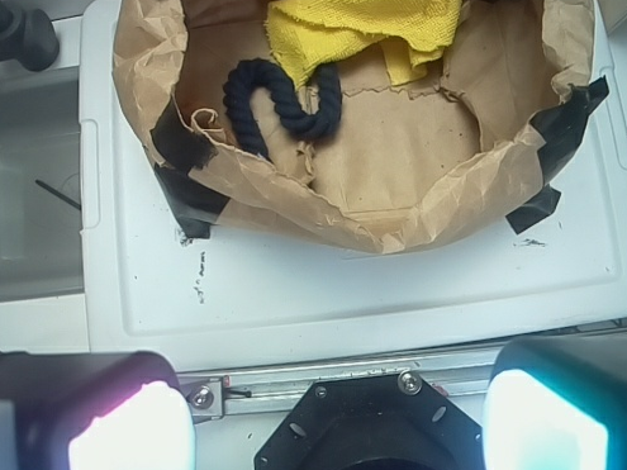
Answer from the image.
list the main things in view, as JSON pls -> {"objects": ["brown paper bag", "yellow cloth", "dark rope", "black tape", "white plastic surface", "grey basin", "gripper"]}
What's the depth to point (233, 29)? (in centimetres) Tell me briefly. -> The depth is 32.1 centimetres.
Does the gap between the lens and the paper bin at (369, 207) exceed 10 centimetres? -> Yes
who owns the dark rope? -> Can't tell who owns the rope from a photo.
Camera-to-point (345, 127) range? (in centimetres) Tell me briefly. -> Depth: 29.4 centimetres.
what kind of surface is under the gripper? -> a white plastic lid or tabletop
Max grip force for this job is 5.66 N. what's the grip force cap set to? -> 5.66 N
